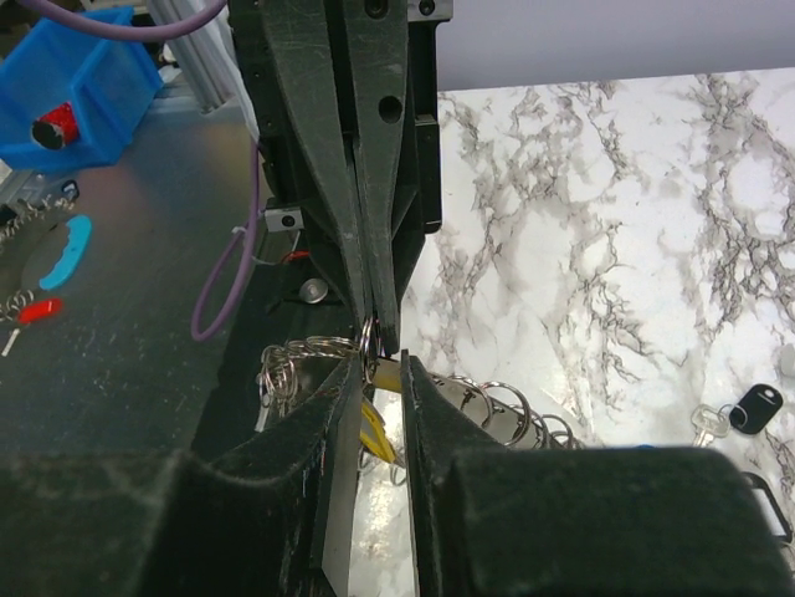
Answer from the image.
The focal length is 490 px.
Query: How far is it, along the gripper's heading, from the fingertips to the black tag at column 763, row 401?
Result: 9.2 cm.
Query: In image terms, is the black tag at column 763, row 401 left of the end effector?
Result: Nope.
